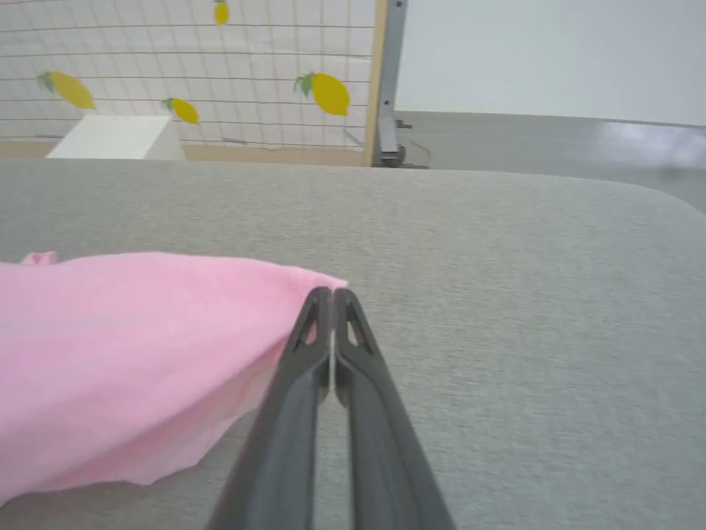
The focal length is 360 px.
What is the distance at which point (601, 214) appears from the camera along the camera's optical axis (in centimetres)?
33.1

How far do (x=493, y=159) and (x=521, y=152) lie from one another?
8.9 centimetres

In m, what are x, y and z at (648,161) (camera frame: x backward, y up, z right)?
(-1.064, 0.288, 0.820)

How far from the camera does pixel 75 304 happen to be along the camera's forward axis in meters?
0.190

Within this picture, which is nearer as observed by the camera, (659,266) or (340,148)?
(659,266)

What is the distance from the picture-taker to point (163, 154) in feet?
2.567

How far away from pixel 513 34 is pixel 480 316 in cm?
86.3

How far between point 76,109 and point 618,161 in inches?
56.03

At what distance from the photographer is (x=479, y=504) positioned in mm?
178

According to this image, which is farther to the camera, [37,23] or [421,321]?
[37,23]

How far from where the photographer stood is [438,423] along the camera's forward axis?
19.8 cm

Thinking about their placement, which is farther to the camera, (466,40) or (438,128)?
(438,128)

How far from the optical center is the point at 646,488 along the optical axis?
19.1 centimetres

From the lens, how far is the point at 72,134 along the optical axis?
30.09 inches

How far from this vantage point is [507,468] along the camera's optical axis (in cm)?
18.9

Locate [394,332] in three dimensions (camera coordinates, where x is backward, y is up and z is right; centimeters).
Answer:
(-23.0, -4.2, 2.6)

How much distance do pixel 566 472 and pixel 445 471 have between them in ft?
0.206

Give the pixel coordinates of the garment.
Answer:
[69, 353]
